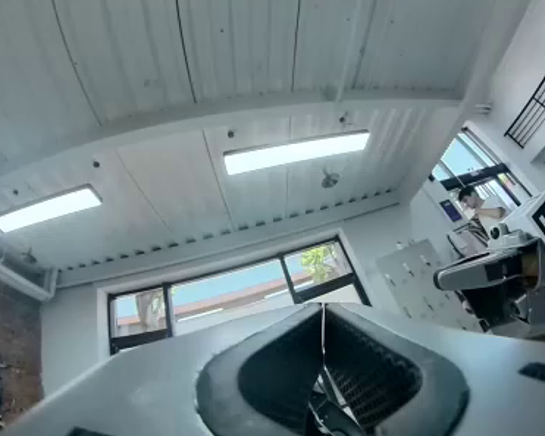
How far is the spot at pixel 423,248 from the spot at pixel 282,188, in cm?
197 centimetres

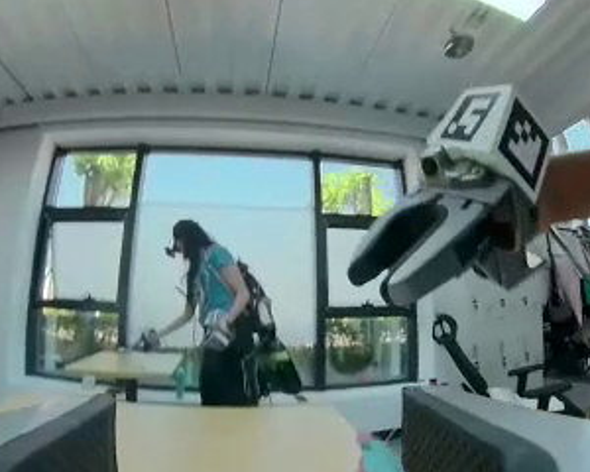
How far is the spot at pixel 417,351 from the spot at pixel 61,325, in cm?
332 centimetres

